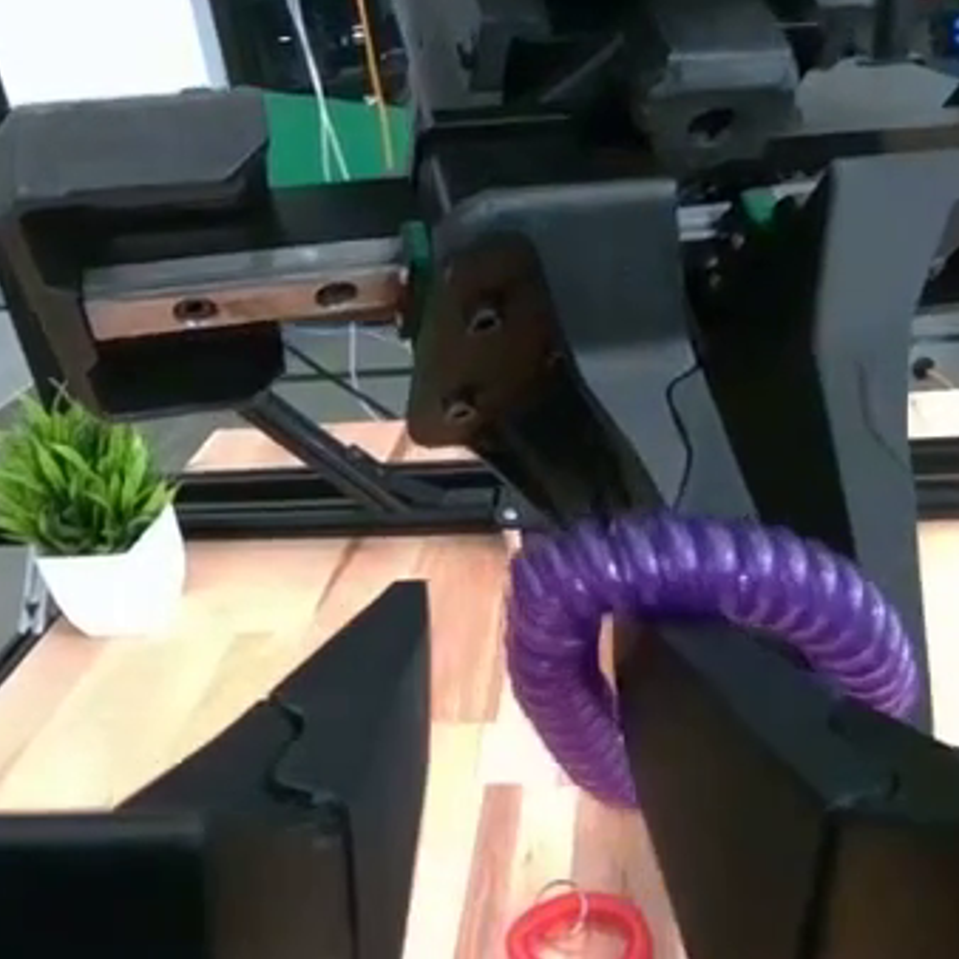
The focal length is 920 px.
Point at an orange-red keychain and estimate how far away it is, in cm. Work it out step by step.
Pixel: (574, 912)
Endpoints: (509, 929), (648, 929)
Size in the image = 648 - 509 = 139 px
True size ≈ 5.6 cm
Distance = focal length * true size / size in the image = 920 * 5.6 / 139 = 37.1 cm
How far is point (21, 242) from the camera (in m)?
0.112
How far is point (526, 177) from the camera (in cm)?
12.0
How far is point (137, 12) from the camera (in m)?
3.575
